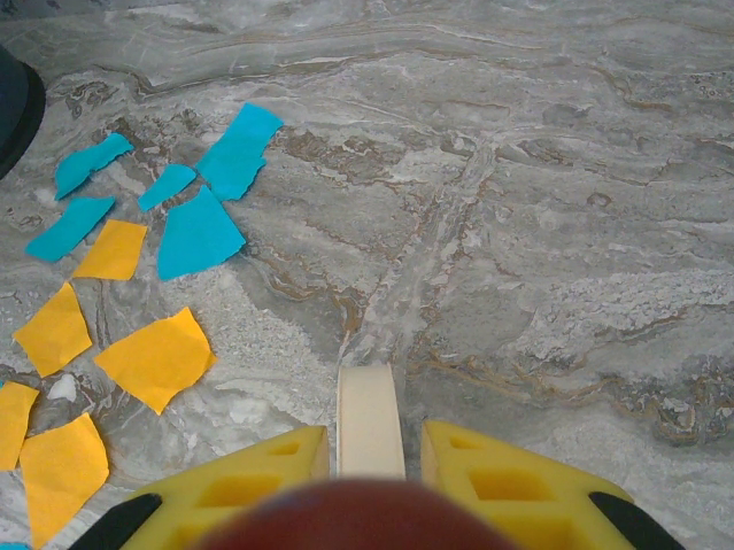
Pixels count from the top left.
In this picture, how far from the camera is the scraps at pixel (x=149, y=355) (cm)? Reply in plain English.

From where the picture was taken, the scraps at pixel (x=149, y=355) is about 29.7 centimetres away.

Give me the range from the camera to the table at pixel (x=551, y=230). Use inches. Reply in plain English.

The table at pixel (x=551, y=230) appears at a camera distance of 11.4 inches.

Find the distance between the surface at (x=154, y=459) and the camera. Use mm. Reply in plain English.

The distance from the camera to the surface at (x=154, y=459) is 266 millimetres.

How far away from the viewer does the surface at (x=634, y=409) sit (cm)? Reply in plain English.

The range from the camera to the surface at (x=634, y=409) is 23.5 centimetres.

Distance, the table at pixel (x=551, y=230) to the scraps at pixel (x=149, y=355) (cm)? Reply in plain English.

A string stretched from the table at pixel (x=551, y=230) to the scraps at pixel (x=149, y=355) would measure 27.7 centimetres.

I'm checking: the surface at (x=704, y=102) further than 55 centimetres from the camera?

no

